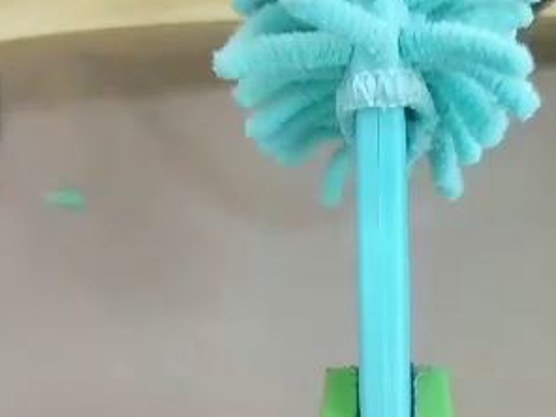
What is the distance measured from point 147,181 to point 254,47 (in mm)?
433

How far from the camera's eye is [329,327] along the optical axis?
0.566m

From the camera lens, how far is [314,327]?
1.844 feet

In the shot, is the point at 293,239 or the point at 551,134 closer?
the point at 293,239

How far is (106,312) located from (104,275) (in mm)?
29

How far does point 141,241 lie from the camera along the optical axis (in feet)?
1.777

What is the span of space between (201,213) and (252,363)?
129mm

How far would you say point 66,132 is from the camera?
0.545 meters

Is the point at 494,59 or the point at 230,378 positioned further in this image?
the point at 230,378

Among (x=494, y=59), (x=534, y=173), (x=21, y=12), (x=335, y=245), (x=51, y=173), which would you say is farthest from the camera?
(x=534, y=173)

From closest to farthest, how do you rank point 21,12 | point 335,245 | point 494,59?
1. point 494,59
2. point 21,12
3. point 335,245

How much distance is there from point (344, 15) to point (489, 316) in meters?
0.538

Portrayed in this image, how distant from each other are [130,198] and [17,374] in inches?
6.55

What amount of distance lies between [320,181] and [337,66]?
464 mm

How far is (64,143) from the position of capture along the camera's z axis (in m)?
0.543

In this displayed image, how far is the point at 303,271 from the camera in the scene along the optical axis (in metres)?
0.572

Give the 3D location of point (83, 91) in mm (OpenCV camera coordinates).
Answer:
(-165, -99, 557)

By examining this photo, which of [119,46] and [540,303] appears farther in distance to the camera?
[540,303]

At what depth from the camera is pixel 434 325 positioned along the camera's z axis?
0.591m

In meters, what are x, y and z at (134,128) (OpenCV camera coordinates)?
(-0.121, -0.066, 0.561)

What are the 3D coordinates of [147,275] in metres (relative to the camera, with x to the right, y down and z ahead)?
(-0.105, 0.052, 0.536)

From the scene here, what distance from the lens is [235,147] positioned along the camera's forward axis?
0.580m

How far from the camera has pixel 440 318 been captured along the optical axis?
1.951ft
